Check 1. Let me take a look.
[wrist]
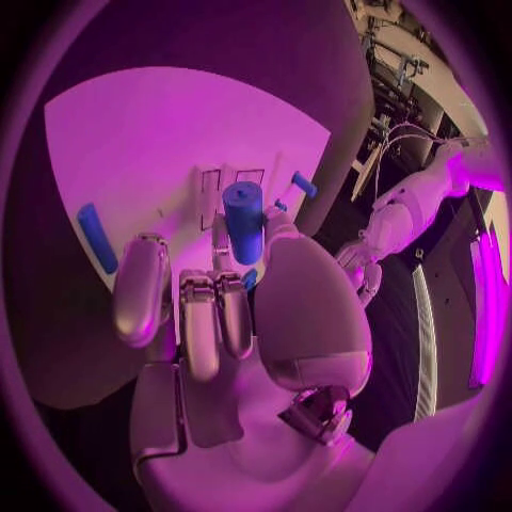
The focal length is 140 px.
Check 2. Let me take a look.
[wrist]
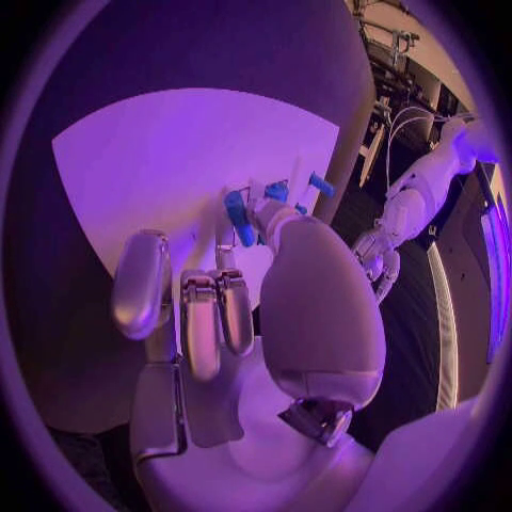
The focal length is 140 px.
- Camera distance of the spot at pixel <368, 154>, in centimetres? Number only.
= 97.1
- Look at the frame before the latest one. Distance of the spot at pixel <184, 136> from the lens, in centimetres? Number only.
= 9.4
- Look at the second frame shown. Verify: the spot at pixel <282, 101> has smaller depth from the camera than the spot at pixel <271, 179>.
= Yes.
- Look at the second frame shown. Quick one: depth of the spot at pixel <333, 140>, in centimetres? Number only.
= 23.4
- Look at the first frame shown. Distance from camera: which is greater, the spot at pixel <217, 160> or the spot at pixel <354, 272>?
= spot at pixel <354, 272>
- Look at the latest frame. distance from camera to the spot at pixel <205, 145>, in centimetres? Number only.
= 9.2
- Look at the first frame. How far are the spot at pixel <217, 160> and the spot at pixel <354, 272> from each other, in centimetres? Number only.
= 33.2
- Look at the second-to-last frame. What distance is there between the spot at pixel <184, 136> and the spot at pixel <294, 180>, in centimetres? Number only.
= 18.4
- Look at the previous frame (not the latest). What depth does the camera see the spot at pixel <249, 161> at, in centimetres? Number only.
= 15.6
